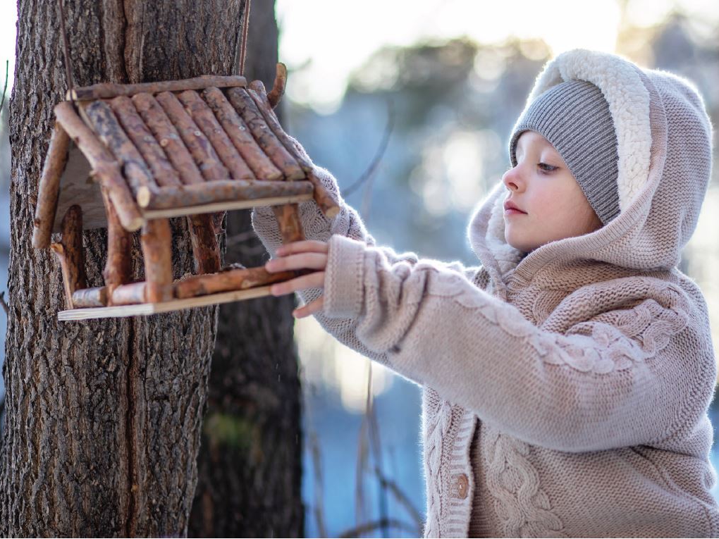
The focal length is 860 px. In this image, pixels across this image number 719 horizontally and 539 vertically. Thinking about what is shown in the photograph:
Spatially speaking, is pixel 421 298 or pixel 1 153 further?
pixel 1 153

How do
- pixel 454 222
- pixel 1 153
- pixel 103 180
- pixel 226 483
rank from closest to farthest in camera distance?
pixel 103 180 → pixel 226 483 → pixel 1 153 → pixel 454 222

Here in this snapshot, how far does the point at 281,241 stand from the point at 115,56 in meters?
0.47

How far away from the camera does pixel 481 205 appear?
212 cm

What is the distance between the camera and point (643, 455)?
165 cm

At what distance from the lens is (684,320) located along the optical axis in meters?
1.62

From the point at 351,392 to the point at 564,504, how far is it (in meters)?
10.5

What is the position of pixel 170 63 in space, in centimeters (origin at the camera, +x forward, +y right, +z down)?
(162, -35, -39)

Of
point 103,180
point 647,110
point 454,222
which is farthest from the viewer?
point 454,222

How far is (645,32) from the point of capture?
9094 mm

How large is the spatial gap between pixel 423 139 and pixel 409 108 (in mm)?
1086

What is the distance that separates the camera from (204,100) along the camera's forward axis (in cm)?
153

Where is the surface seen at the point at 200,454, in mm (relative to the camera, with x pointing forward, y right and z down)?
(2589, -477, 555)

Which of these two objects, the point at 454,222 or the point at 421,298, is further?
the point at 454,222

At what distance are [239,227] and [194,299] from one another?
1296 millimetres

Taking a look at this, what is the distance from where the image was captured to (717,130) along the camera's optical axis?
10046 mm

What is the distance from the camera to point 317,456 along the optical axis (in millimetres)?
2560

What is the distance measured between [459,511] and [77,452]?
2.50ft

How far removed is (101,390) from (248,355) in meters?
0.95

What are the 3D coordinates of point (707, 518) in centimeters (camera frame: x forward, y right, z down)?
(164, 67, 48)

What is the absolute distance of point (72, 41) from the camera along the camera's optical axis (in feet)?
5.17

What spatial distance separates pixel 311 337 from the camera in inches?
419

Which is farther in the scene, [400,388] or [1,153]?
[400,388]
